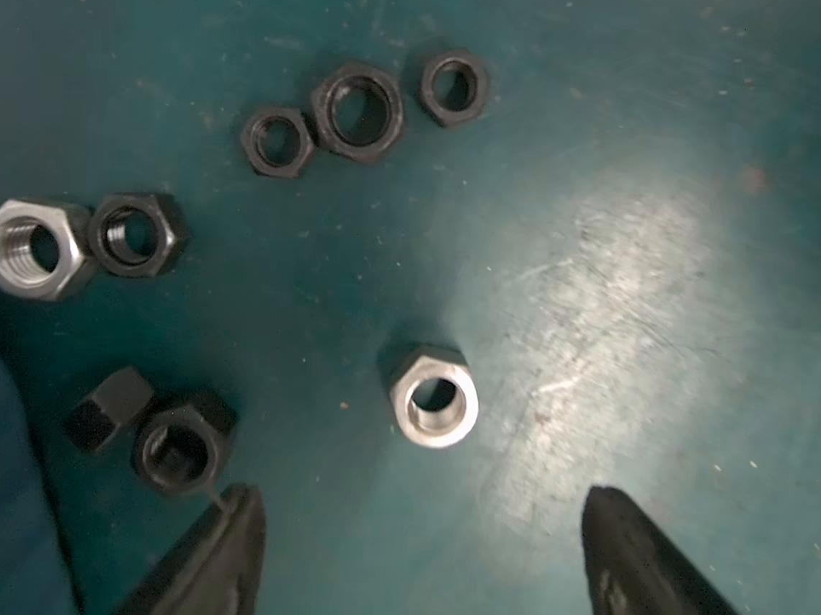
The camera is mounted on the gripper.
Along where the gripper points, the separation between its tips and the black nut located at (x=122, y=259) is 1.9 inches.
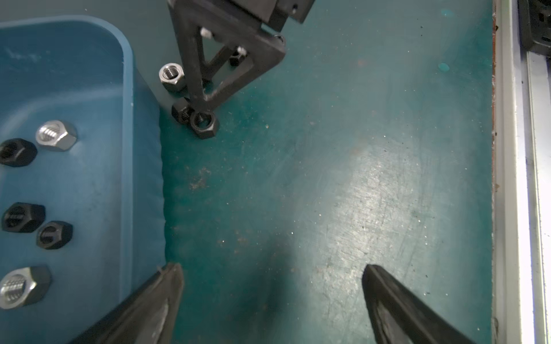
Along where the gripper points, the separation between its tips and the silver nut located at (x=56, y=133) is 4.0 inches.
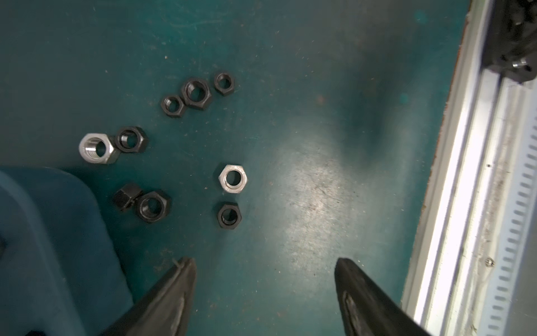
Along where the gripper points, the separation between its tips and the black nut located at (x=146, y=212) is 2.4 inches.
